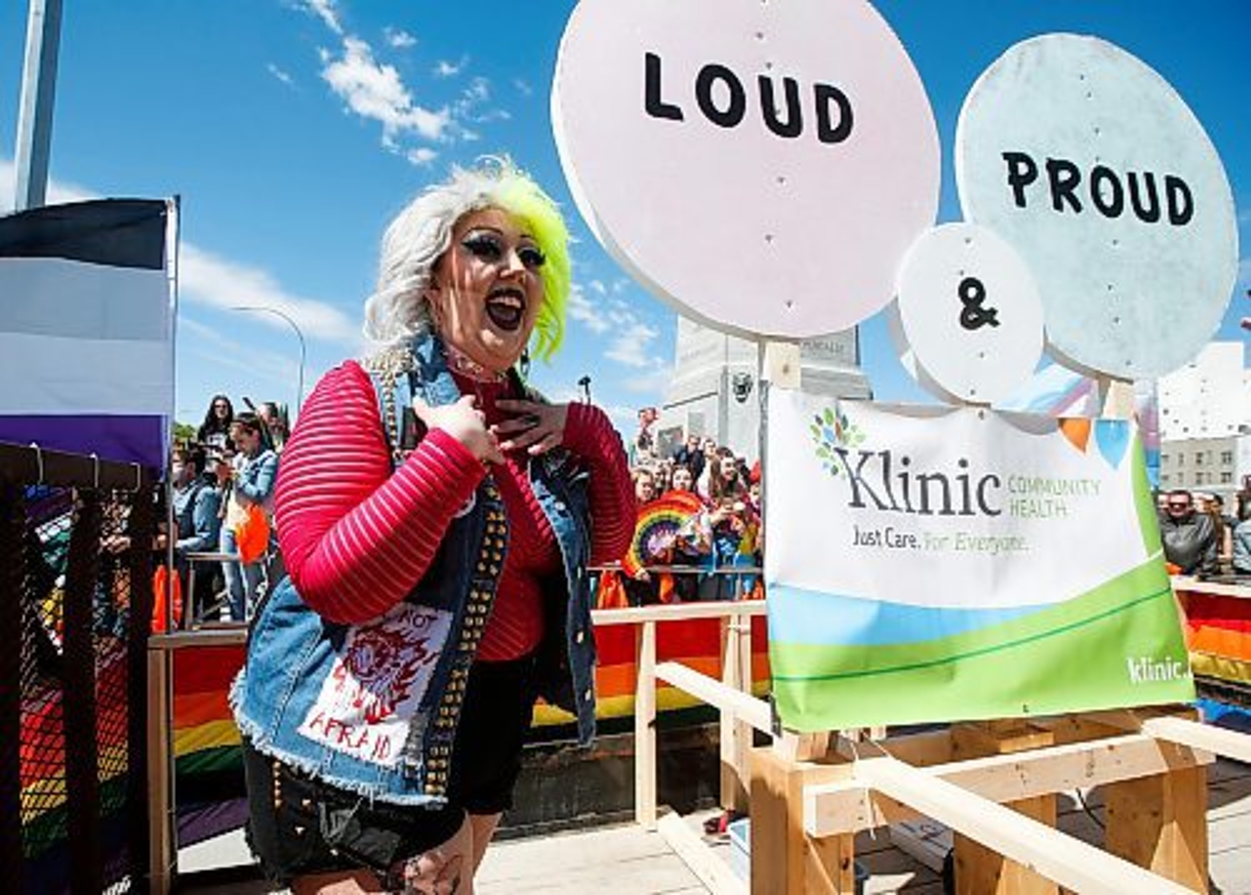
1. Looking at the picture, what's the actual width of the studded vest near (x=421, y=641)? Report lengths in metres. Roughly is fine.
0.6 meters.
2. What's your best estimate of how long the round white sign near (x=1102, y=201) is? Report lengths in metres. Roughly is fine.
0.9 meters.
